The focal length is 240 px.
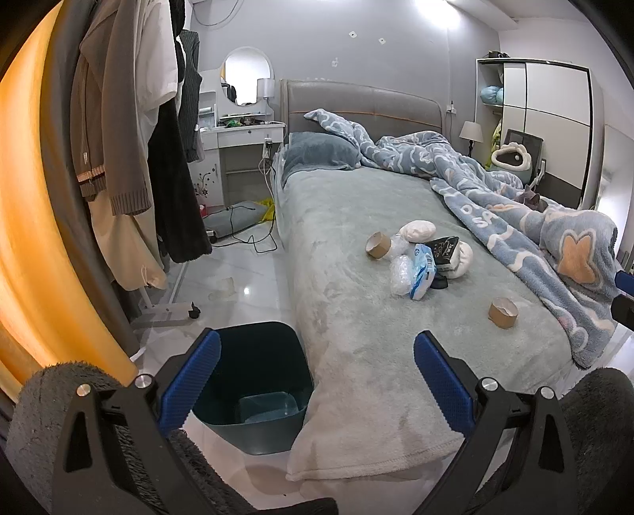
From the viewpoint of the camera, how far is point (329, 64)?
1.544 m

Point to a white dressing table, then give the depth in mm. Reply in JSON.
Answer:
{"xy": [246, 134], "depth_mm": 1494}

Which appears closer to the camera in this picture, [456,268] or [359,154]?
[456,268]

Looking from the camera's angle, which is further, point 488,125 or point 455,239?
point 488,125

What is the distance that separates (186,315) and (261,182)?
1375 mm

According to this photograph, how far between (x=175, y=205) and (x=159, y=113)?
28.2 centimetres

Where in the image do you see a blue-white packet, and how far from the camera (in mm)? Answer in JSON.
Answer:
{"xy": [423, 273], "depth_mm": 296}

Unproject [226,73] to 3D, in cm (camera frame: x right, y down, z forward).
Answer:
(-71.0, -151.9, 141.2)

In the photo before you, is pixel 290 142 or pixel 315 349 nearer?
pixel 315 349

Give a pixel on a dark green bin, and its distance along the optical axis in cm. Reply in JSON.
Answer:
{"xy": [258, 380], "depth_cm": 57.6}

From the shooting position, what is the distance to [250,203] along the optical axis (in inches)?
66.29

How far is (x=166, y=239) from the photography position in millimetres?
667

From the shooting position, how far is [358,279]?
367mm

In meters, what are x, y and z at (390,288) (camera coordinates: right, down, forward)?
(0.108, 0.037, 0.339)

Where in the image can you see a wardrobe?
(555, 119)

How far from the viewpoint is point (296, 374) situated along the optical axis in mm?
550

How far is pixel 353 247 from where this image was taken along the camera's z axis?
0.451 m

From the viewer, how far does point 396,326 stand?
277 mm

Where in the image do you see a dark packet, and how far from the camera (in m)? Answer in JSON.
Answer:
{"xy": [446, 249], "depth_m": 0.338}

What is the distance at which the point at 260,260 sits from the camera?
48.20 inches

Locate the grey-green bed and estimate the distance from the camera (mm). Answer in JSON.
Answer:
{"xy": [349, 317], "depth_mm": 312}

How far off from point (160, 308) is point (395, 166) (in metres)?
1.267

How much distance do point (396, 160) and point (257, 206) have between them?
981mm
